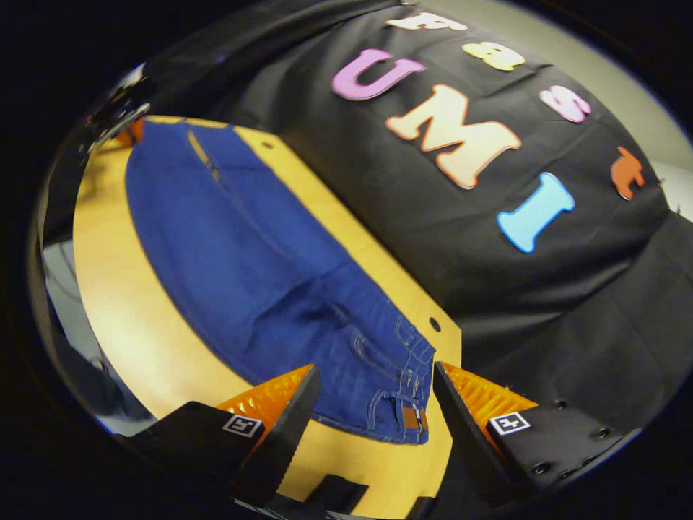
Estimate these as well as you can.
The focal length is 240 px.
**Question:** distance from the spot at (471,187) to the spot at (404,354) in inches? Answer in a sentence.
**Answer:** The spot at (404,354) lies at a distance from the spot at (471,187) of about 21.0 in.

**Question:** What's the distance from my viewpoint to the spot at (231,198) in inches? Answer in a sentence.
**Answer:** The range from the camera to the spot at (231,198) is 15.5 in.

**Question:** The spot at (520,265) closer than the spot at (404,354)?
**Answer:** No.

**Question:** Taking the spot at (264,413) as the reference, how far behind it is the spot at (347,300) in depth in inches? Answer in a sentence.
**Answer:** The depth offset of the spot at (347,300) relative to the spot at (264,413) is 13.9 in.

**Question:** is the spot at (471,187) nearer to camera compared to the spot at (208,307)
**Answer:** No.

